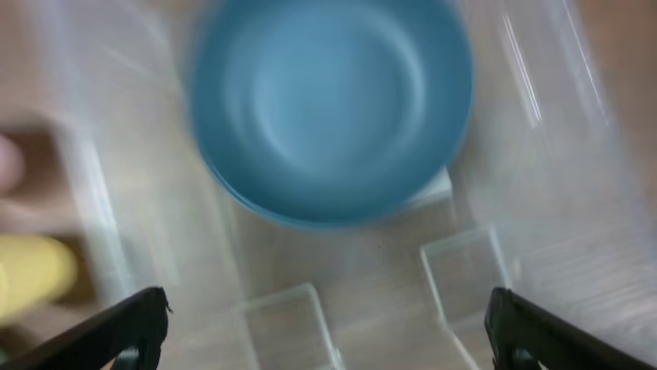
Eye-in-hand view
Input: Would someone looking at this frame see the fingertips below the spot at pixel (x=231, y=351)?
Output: No.
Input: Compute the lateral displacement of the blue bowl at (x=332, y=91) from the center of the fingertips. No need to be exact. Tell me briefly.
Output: 3mm to the right, roughly.
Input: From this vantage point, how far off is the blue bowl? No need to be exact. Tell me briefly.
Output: About 291mm from the camera.
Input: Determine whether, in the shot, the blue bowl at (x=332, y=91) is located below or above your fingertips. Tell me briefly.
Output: In the shot, the blue bowl at (x=332, y=91) is above the fingertips.
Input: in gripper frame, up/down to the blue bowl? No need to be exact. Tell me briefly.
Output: Approximately 17mm up.
